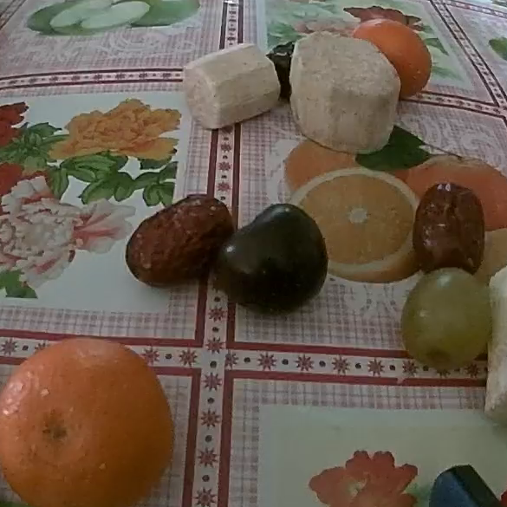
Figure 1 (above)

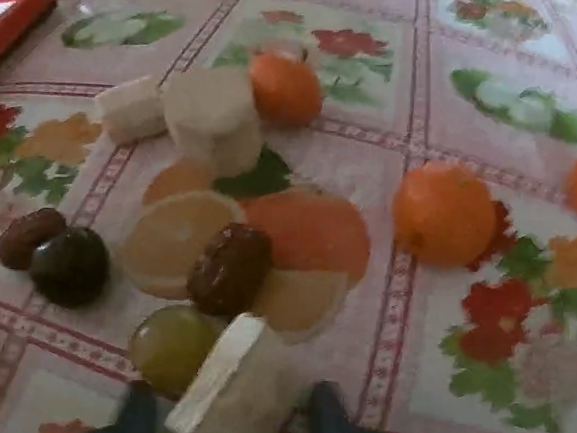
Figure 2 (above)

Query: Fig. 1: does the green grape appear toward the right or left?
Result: right
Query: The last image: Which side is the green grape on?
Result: left
